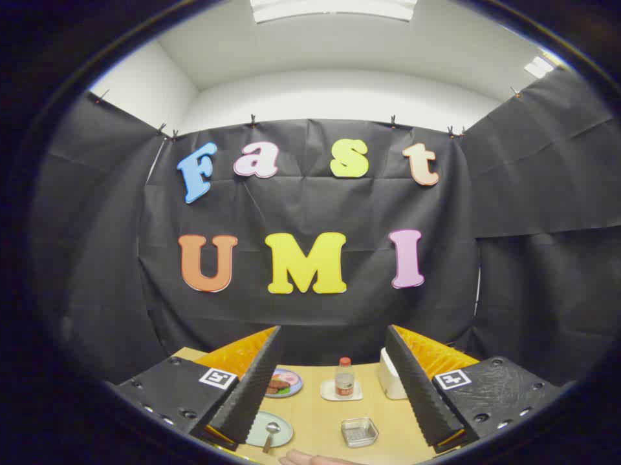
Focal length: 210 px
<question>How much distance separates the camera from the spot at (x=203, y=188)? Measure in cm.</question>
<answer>~95.9 centimeters</answer>
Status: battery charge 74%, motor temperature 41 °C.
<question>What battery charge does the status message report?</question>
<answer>74%</answer>
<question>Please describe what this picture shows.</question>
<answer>A wide-angle view between two gripper jaws shows a table holding several small items, in front of a black curtain decorated with large colorful letters.</answer>
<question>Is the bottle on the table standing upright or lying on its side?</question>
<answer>The bottle is standing upright.</answer>
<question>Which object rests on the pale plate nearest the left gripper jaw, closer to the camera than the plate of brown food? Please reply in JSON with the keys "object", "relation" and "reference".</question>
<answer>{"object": "spoon", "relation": "on", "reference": "pale plate"}</answer>
